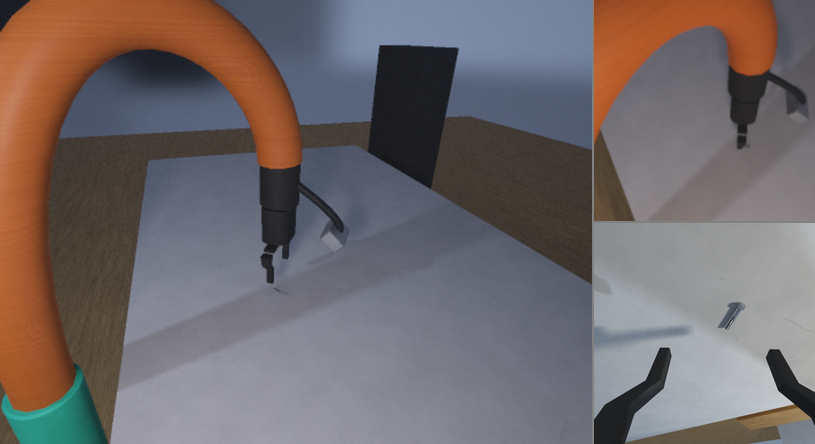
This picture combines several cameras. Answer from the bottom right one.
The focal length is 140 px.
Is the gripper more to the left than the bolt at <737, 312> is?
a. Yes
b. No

a

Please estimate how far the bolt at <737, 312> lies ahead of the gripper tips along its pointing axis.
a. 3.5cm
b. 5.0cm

a

